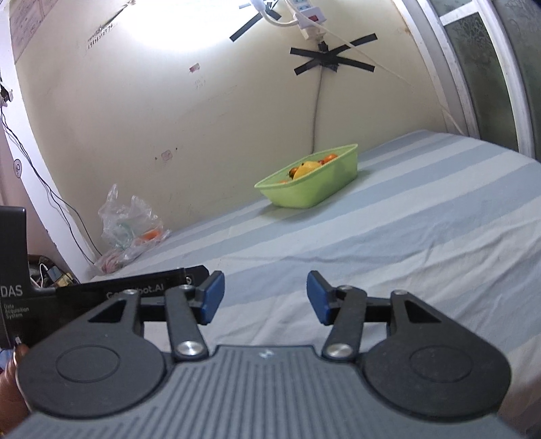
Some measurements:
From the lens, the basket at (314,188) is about 372mm away.
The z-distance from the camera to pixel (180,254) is 486mm.
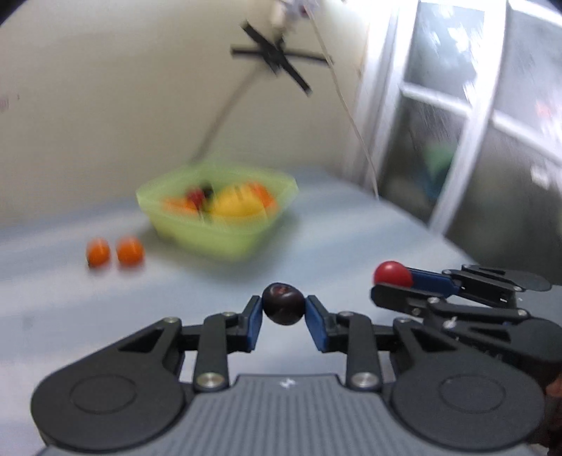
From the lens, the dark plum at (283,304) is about 139mm away.
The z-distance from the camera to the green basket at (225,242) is 262mm.
